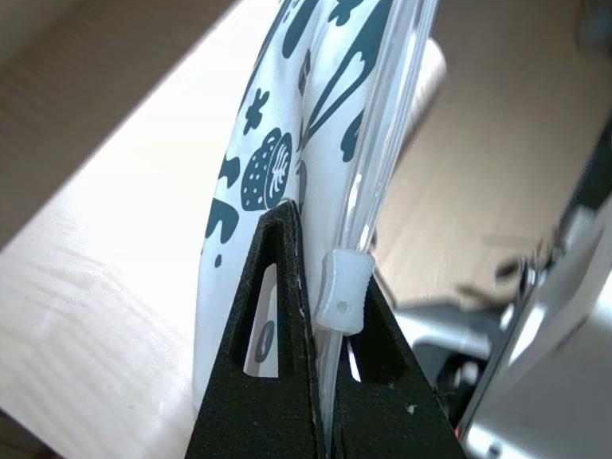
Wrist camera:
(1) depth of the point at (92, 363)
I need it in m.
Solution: 0.329m or so.
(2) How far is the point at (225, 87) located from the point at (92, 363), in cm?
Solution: Around 25.7cm, point to point.
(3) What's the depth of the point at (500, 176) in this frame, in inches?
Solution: The camera is 52.7in from the point at (500, 176).
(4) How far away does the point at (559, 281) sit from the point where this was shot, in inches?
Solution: I'd estimate 17.6in.
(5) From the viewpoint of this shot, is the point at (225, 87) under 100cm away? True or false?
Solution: true
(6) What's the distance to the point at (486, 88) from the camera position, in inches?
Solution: The point at (486, 88) sits about 58.0in away.
